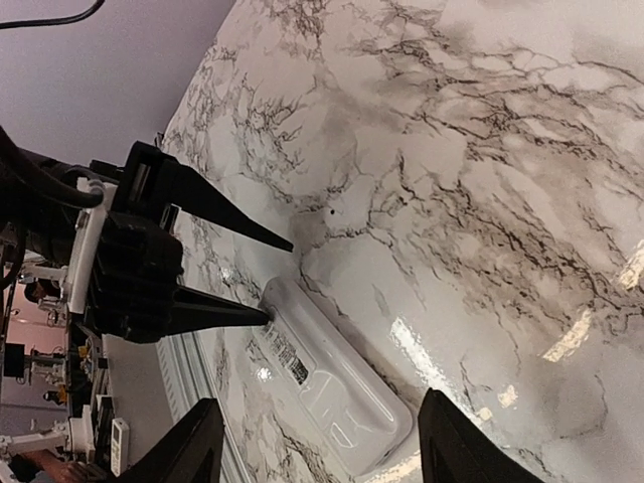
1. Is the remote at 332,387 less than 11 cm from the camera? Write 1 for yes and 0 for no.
0
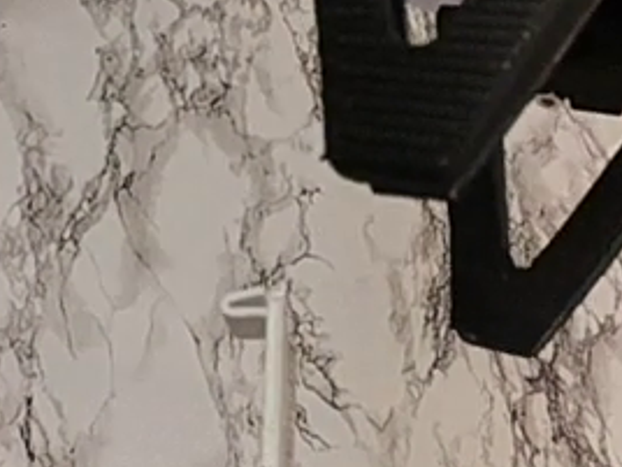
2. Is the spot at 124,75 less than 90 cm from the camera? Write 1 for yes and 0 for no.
1
